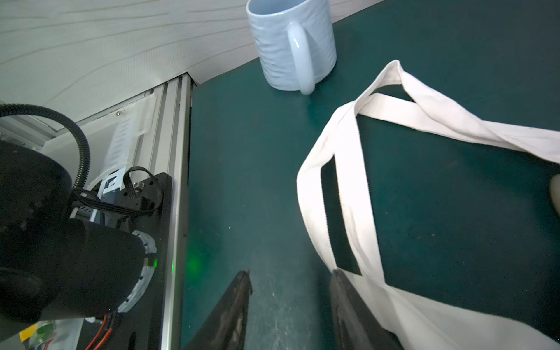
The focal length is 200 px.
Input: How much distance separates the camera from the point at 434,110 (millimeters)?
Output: 182 mm, roughly.
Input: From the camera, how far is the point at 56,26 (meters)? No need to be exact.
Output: Around 0.28 m.
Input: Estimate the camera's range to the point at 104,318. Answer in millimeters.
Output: Maybe 162 mm.
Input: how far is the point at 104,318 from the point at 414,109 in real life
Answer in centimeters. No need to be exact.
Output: Around 33 cm.
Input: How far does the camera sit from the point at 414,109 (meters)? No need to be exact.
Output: Somewhere near 0.19 m.
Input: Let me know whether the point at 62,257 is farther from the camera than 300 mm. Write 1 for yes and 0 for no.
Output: 0
